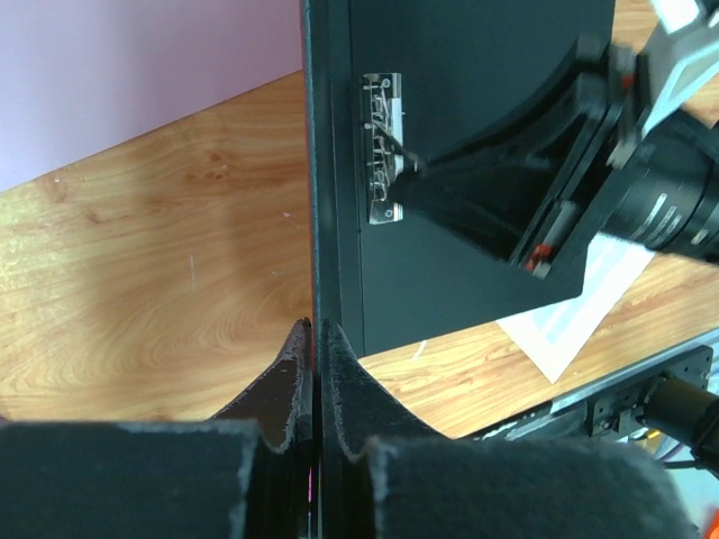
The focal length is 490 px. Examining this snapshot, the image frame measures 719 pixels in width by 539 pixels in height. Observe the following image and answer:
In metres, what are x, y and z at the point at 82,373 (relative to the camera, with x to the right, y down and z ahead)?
(-0.168, 0.063, 0.281)

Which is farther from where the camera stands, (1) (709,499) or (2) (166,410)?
(1) (709,499)

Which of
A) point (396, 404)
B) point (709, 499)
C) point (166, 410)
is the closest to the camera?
point (396, 404)

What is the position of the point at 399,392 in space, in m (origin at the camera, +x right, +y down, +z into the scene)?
(0.032, 0.102, 0.404)

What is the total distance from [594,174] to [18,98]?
278 mm

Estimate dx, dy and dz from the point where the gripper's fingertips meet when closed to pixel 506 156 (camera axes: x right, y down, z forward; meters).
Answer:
(0.082, -0.072, 0.086)

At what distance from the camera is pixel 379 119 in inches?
12.60

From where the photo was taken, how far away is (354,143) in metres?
0.318

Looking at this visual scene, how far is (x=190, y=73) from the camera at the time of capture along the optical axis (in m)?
0.268

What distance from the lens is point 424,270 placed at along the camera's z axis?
373 mm

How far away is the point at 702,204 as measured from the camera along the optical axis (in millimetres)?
219

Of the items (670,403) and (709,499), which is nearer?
(670,403)

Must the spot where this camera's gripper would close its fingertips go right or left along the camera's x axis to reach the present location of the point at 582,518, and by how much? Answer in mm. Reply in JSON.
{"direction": "right", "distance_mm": 27}

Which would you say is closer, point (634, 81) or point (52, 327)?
point (634, 81)

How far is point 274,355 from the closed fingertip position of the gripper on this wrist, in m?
0.201

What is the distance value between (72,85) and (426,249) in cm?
25.0

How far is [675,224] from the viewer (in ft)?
0.737

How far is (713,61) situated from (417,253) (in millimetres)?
211

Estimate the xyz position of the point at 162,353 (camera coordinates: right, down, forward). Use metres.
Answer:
(-0.126, 0.054, 0.301)

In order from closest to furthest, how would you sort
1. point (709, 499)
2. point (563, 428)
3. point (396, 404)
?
point (396, 404)
point (563, 428)
point (709, 499)

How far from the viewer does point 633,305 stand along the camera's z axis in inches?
20.59

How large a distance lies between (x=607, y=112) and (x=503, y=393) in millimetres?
323

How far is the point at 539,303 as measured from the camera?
1.462 ft

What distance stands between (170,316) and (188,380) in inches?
1.87

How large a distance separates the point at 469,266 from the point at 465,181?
5.75 inches

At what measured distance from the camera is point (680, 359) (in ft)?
1.912

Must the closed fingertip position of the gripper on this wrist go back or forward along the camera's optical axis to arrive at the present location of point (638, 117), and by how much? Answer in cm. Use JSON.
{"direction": "forward", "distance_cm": 5.0}
